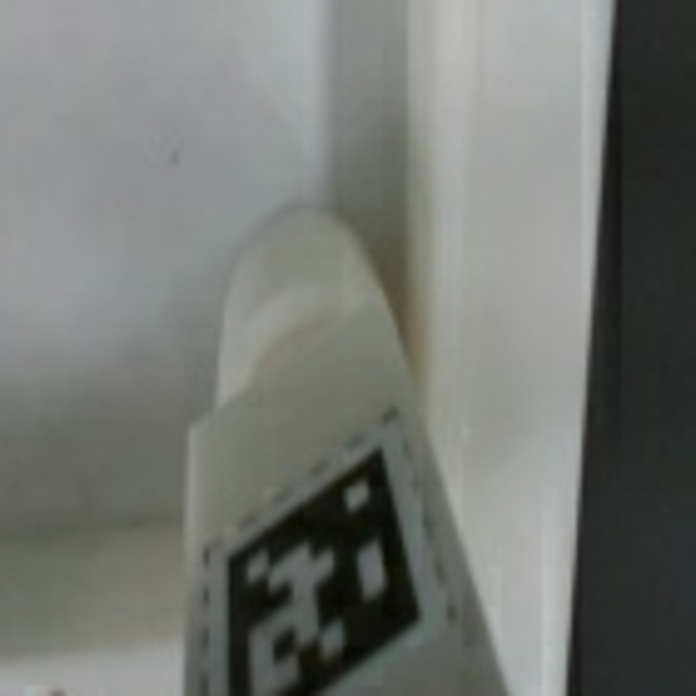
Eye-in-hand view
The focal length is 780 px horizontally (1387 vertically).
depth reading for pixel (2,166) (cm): 14
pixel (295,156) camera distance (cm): 15
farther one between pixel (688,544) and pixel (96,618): pixel (688,544)
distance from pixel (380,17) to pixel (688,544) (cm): 10
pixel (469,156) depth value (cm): 12
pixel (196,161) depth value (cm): 15
